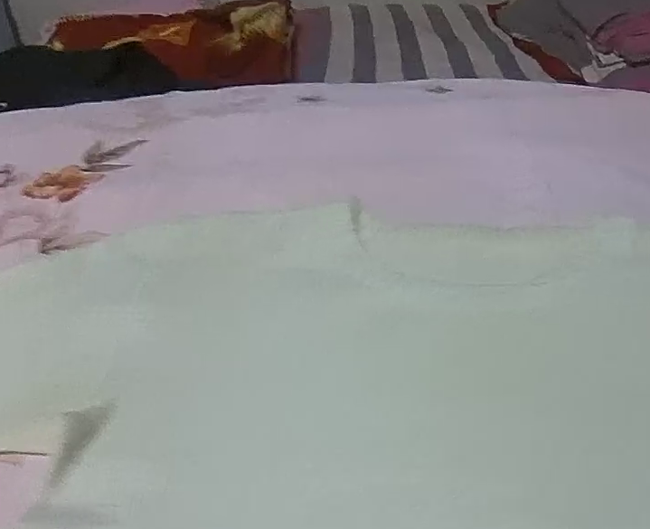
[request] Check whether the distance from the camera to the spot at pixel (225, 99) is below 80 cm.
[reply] Yes
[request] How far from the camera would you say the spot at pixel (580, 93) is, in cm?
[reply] 53.0 cm
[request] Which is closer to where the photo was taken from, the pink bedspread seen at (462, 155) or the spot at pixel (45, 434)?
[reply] The spot at pixel (45, 434)
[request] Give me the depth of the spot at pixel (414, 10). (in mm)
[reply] 1755 mm
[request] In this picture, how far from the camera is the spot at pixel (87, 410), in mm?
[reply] 270 mm
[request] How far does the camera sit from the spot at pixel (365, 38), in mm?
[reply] 1558 mm
